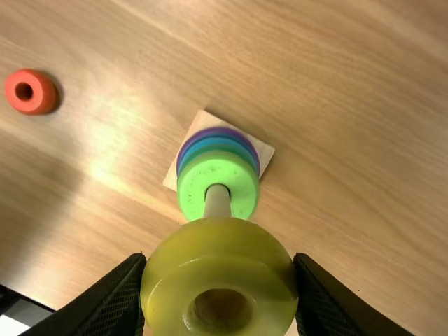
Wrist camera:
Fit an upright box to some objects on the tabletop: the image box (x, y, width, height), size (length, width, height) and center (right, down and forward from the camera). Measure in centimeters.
- red wooden ring: [5, 69, 52, 46]; [4.2, 4.1, 2.0]; [-18.4, -7.4, 26.0] cm

